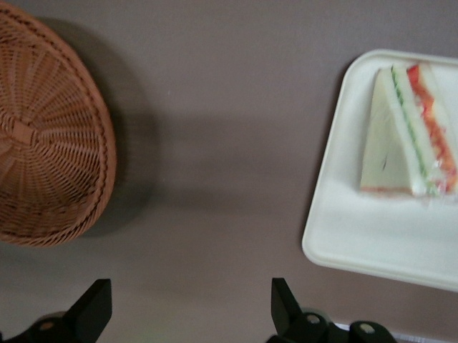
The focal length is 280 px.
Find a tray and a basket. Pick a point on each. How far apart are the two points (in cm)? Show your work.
Tray: pixel (403, 239), depth ≈ 34.8 cm
Basket: pixel (58, 150), depth ≈ 35.8 cm
Difference across the image ≈ 45.6 cm
Depth difference = 35.8 − 34.8 = 1.0 cm
Total distance = √(difference across the image² + depth difference²) = √(45.6² + 1.0²) = 45.6 cm
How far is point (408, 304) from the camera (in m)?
0.374
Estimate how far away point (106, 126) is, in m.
0.306
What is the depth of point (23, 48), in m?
0.320
